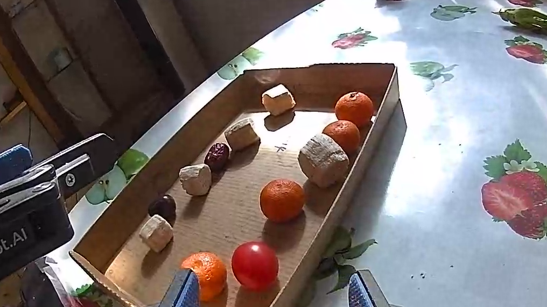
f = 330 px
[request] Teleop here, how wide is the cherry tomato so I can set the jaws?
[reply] 3 cm
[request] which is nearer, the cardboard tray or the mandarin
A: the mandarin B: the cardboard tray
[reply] A
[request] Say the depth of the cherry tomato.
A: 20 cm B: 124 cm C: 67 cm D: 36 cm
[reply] A
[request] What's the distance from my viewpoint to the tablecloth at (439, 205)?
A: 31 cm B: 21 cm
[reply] B
